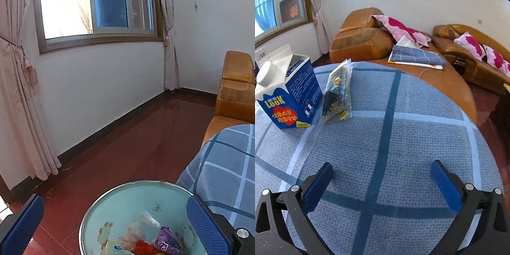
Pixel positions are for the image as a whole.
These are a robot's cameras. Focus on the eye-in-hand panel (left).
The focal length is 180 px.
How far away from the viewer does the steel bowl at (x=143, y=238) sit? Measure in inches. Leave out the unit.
15
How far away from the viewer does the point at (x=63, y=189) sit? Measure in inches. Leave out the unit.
44
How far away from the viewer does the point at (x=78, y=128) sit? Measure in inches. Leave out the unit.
55
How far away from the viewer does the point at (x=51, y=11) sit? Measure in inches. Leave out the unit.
39
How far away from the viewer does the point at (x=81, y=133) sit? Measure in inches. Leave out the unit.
57
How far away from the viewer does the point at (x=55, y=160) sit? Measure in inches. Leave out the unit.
43
